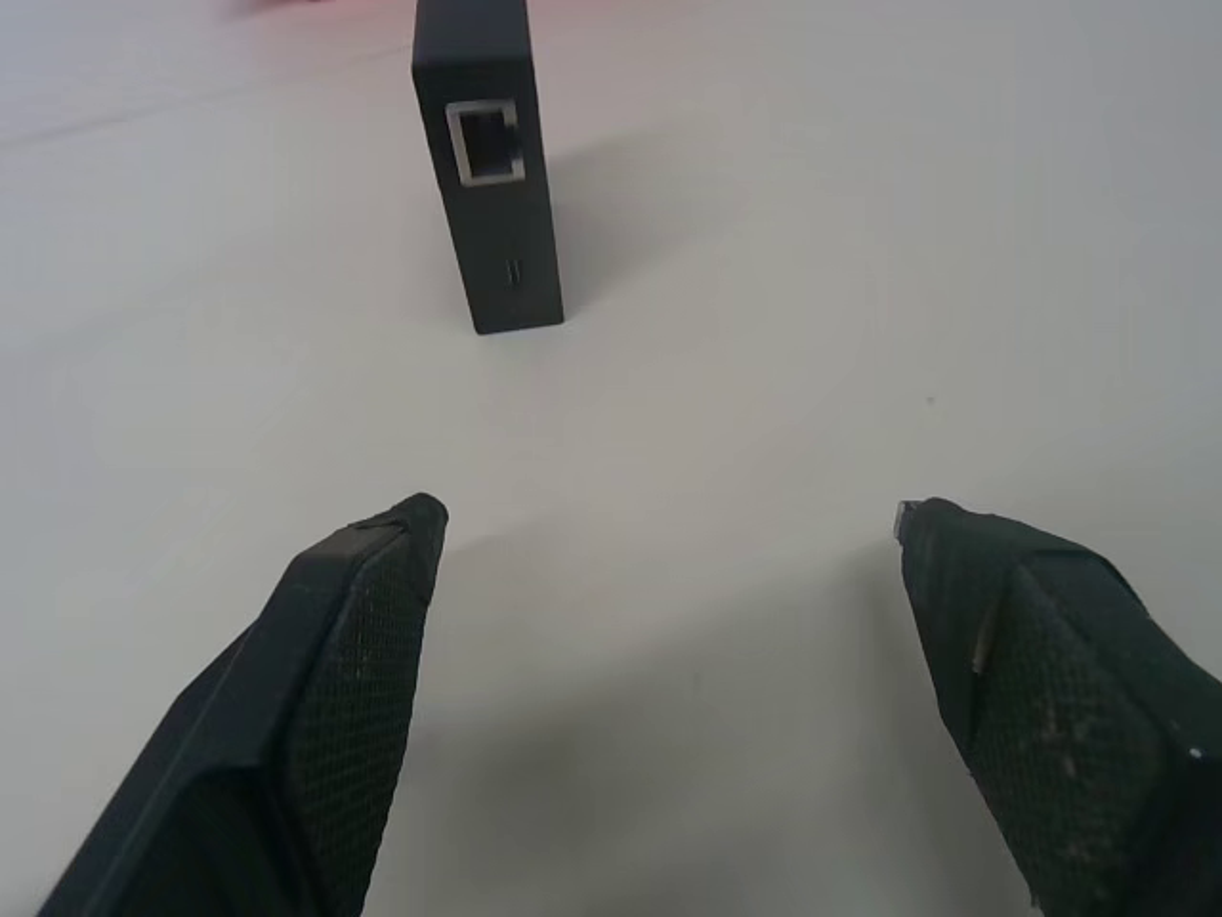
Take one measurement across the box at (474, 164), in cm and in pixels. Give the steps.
Physical size ≈ 2.0 cm
Edges: (435, 169), (543, 156)
Size in the image = sqrt((543 - 435)^2 + (169 - 156)^2) = 109 px
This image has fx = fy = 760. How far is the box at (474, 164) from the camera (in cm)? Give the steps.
Depth = focal length * physical size / size in the image = 760 * 2.0 / 109 = 13.9 cm
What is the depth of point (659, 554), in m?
0.127
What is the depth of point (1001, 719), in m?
0.073
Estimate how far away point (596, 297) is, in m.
0.171
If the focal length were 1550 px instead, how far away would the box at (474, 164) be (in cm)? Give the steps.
Depth = focal length * physical size / size in the image = 1550 * 2.0 / 109 = 28.4 cm
